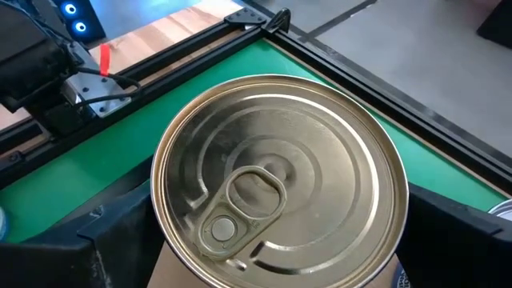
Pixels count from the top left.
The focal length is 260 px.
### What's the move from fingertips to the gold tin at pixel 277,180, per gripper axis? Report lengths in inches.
left by 0.1 in, up by 0.5 in, back by 0.7 in

